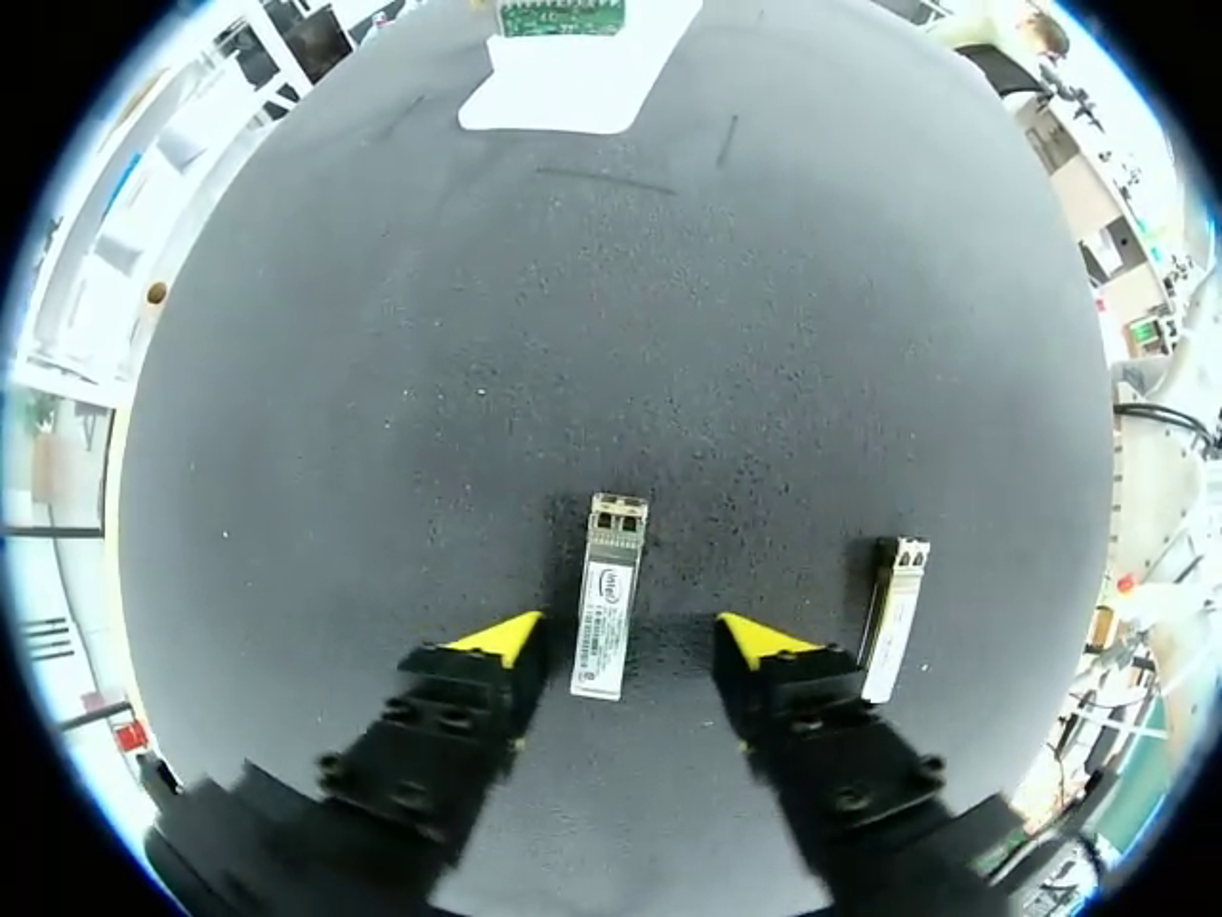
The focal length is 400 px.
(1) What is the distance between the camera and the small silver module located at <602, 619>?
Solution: It's 97mm away.
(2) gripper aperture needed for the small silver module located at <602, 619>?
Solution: About 13mm across.
